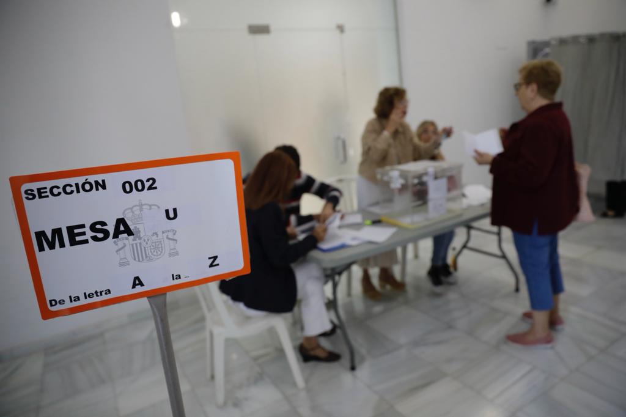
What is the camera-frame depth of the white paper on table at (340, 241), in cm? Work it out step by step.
Edge pixels: (318, 248), (360, 239)
True size across the line of sight ≈ 24.8 cm
Size in the image = √((360 − 318)² + (248 − 239)²) = 43 px
Focal length ≈ 430 px
Distance = focal length × true size / size in the image = 430 × 24.8 / 43 = 248.0 cm
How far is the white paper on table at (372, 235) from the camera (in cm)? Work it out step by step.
Edge pixels: (353, 230), (395, 232)
True size across the line of sight ≈ 24.5 cm
Size in the image = √((395 − 353)² + (232 − 230)²) = 42 px
Distance = focal length × true size / size in the image = 430 × 24.5 / 42 = 250.8 cm
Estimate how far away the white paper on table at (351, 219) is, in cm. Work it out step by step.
Edge pixels: (340, 220), (363, 219)
True size across the line of sight ≈ 14.8 cm
Size in the image = √((363 − 340)² + (220 − 219)²) = 23 px
Distance = focal length × true size / size in the image = 430 × 14.8 / 23 = 276.7 cm
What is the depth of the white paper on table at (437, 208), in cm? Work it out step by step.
Edge pixels: (427, 206), (447, 206)
True size across the line of sight ≈ 12.2 cm
Size in the image = 447 − 427 = 20 px
Distance = focal length × true size / size in the image = 430 × 12.2 / 20 = 262.3 cm
